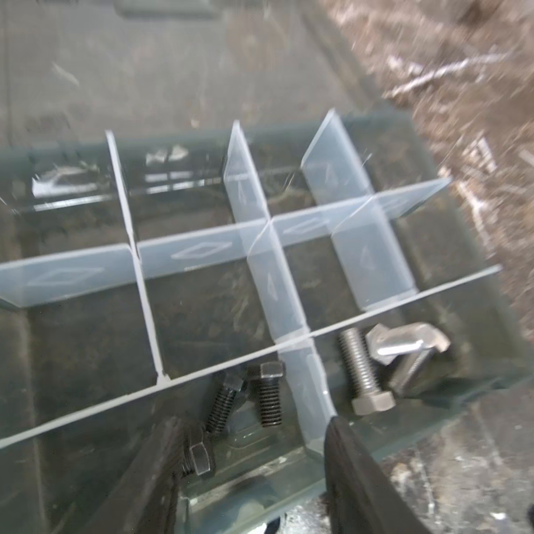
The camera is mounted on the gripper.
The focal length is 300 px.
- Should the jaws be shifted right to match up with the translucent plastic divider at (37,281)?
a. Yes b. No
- b. No
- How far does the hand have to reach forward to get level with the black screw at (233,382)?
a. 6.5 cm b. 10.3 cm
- a. 6.5 cm
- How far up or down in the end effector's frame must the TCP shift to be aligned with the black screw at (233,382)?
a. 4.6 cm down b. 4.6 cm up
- a. 4.6 cm down
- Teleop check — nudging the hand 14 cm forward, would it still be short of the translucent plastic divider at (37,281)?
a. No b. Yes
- a. No
